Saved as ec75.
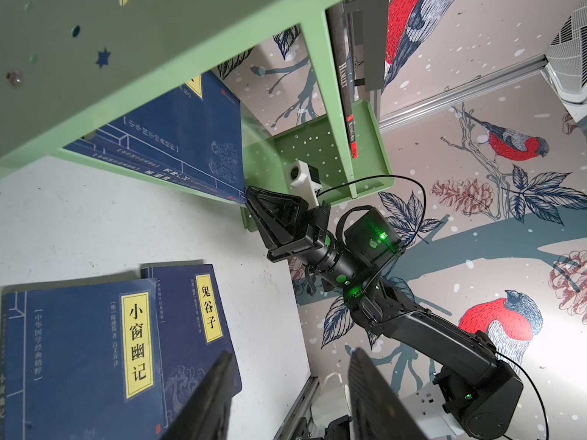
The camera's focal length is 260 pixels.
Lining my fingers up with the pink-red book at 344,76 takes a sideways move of three centimetres right.
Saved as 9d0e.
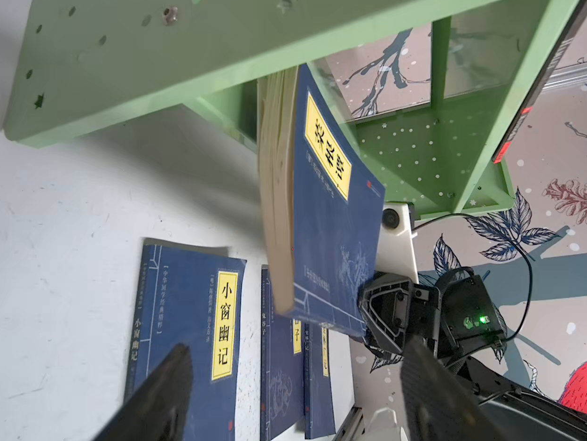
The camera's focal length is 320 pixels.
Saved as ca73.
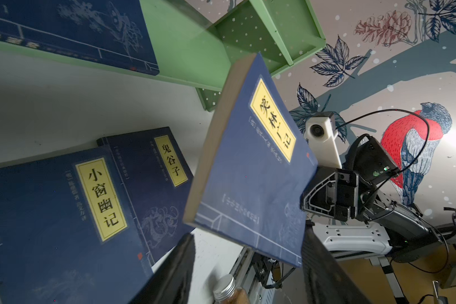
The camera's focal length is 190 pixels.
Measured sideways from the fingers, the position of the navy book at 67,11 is fifteen centimetres left.
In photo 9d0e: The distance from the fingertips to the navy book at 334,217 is twelve centimetres.
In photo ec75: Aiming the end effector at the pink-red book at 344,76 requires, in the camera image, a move up.
